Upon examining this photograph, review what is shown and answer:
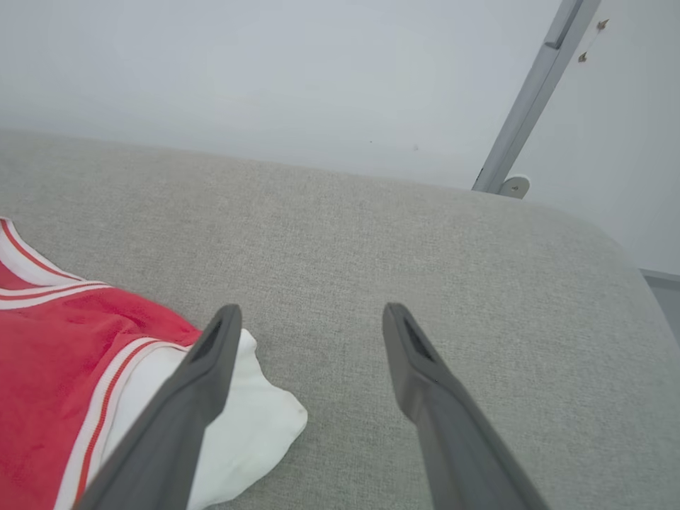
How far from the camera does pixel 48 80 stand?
44.5cm

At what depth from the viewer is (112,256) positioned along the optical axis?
0.848ft

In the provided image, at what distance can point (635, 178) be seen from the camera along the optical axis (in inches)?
22.20

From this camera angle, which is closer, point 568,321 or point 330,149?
point 568,321

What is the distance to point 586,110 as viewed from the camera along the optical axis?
0.487m

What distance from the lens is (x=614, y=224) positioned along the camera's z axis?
63.5cm

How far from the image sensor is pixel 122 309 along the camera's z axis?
0.683 ft

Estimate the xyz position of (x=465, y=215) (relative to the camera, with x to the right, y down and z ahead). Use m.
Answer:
(0.118, -0.037, 0.350)

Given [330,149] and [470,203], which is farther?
[330,149]

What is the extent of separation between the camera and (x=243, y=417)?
0.195m

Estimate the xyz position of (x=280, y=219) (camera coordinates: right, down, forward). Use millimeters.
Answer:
(-53, -31, 308)

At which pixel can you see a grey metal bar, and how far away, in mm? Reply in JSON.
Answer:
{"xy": [525, 107], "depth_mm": 478}

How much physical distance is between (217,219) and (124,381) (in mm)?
164

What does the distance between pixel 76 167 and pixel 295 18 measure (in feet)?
0.942

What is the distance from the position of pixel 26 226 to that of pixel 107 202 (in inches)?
2.59

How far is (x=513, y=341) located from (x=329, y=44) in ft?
1.211

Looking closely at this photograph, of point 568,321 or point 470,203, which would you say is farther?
point 470,203

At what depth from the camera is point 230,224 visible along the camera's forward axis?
0.972 feet
